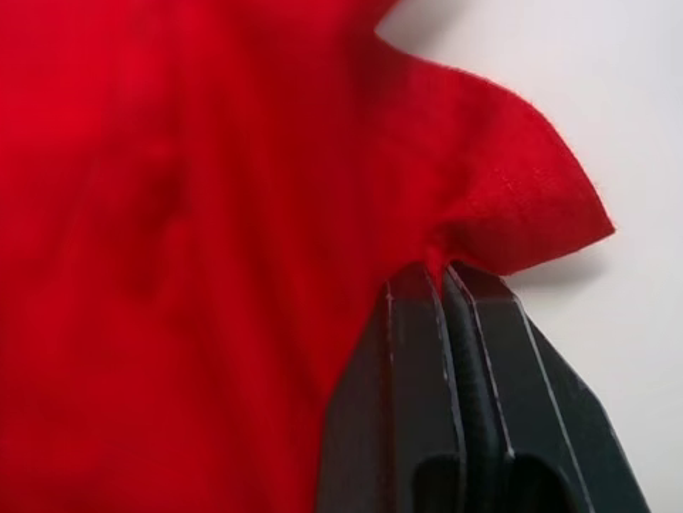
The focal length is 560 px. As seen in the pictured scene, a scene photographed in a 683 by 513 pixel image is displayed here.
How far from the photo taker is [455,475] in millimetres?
58

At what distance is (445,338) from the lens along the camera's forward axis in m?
0.070

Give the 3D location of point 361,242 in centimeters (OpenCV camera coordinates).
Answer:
(0.4, -0.3, 9.8)

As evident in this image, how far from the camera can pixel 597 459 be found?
57 mm

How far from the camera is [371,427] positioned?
0.062 metres

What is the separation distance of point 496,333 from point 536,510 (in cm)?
2.0

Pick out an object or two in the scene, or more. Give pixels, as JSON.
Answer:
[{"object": "t-shirt", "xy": [175, 181]}]

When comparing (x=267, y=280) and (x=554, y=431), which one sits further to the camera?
(x=267, y=280)

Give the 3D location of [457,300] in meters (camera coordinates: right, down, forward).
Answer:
(0.016, 0.006, 0.076)

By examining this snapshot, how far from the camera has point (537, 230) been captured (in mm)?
92

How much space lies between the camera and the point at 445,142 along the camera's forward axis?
4.01 inches

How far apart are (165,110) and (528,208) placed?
74 millimetres

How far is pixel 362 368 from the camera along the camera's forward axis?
69 mm

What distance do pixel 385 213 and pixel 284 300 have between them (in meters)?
0.024

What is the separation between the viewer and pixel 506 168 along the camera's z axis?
0.307 feet

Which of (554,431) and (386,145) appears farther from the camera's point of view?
(386,145)
